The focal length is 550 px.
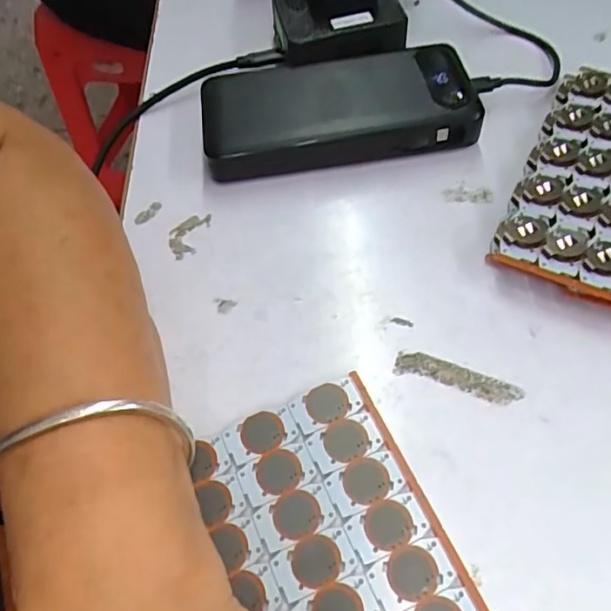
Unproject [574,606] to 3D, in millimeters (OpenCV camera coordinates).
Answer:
(95, 107, 195)

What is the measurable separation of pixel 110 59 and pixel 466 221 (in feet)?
2.780

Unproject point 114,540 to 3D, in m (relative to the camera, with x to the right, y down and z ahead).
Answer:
(-0.056, 0.069, 0.162)

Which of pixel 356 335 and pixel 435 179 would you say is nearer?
pixel 356 335

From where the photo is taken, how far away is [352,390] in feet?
0.798

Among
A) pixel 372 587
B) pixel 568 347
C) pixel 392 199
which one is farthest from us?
pixel 392 199

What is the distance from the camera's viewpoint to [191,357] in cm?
26.0

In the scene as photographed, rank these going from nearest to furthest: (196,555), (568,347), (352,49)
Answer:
(196,555)
(568,347)
(352,49)

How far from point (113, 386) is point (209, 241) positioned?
12.7cm

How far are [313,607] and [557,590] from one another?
3.45 inches

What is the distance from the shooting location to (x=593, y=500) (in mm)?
214

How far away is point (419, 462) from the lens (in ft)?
0.742

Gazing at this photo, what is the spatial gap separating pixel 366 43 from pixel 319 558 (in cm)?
31.1

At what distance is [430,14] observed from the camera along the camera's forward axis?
44.0 cm

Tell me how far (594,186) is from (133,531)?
0.871 feet

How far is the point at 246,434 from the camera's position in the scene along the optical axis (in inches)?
9.23

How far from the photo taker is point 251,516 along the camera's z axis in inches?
8.50

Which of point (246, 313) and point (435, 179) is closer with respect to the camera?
point (246, 313)

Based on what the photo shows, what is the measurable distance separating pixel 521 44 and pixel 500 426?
1.007 ft

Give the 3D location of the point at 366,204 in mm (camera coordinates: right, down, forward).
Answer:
(35, -59, 319)

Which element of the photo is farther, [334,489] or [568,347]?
[568,347]

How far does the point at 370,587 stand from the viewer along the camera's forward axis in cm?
20.0

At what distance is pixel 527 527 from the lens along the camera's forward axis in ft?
0.691
